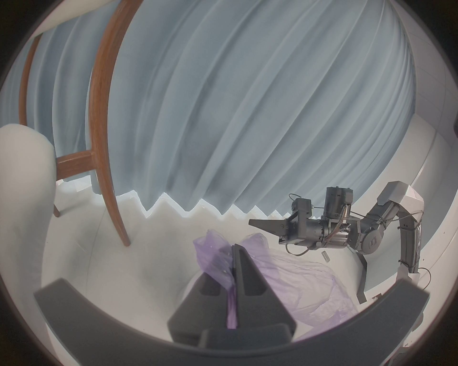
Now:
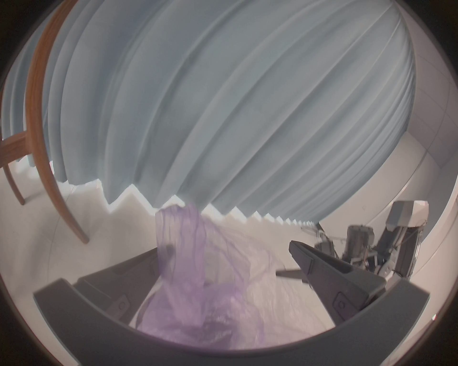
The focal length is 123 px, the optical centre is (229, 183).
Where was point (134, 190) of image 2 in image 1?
[166, 197]
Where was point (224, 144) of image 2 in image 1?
[243, 151]
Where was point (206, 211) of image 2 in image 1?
[230, 210]
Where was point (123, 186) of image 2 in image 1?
[157, 194]
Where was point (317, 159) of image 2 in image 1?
[327, 154]
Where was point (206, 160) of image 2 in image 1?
[228, 166]
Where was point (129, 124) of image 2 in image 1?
[165, 142]
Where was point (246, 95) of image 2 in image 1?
[257, 107]
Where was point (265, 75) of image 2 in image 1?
[271, 88]
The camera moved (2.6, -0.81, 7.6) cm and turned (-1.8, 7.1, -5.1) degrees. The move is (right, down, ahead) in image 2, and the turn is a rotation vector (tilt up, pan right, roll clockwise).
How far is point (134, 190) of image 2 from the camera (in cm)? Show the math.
Match in image 1: (166, 197)
Lens distortion: too large to triangulate
Estimated depth ≈ 45.6 cm
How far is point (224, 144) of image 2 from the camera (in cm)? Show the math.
Match in image 1: (243, 151)
Lens distortion: small
Corrected for the turn = (243, 151) rotated by (1.8, -7.1, 5.1) degrees = (231, 148)
Disparity in x = 231 − 224 = 7 px, too small to triangulate
Estimated depth ≈ 42.0 cm
